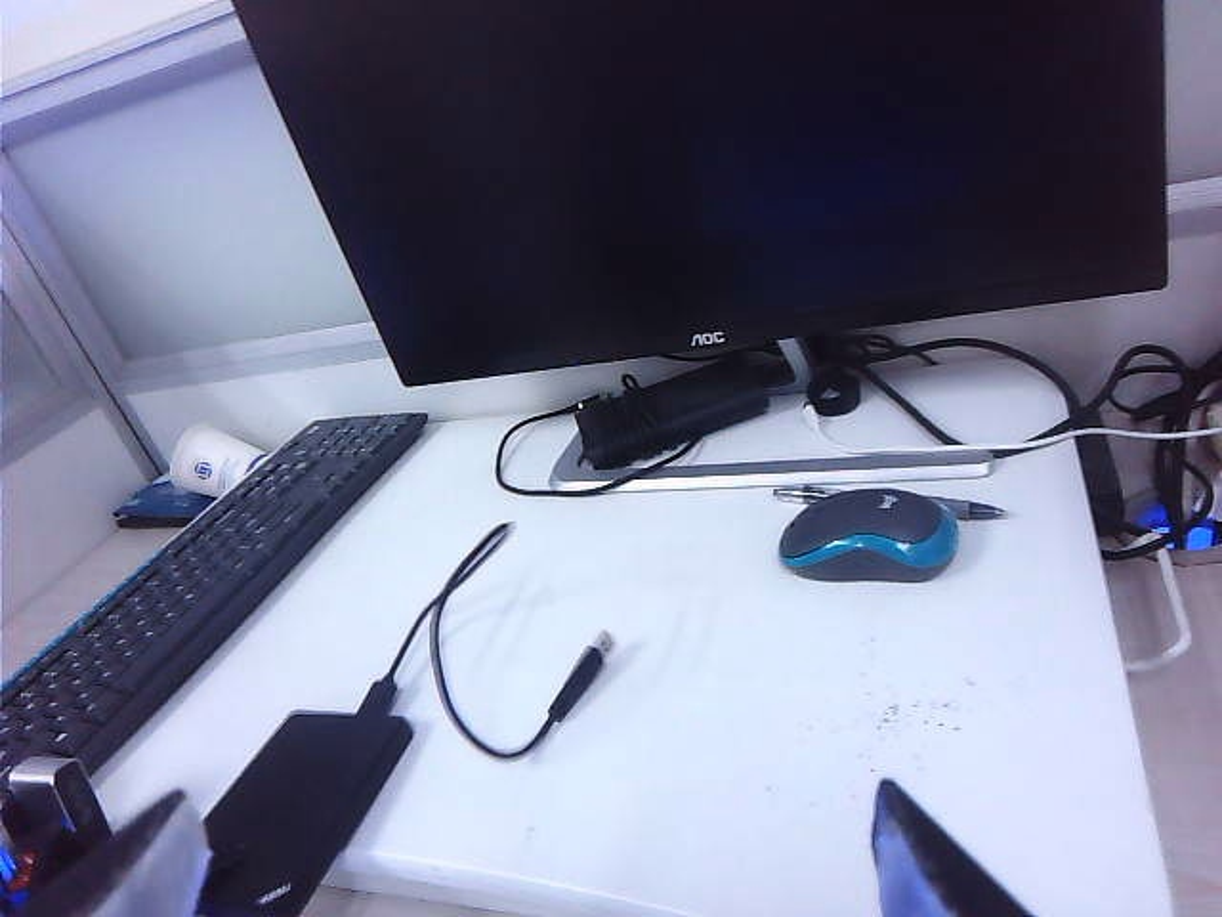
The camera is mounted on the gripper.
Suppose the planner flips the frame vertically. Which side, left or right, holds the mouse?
right
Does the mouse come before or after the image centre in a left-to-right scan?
after
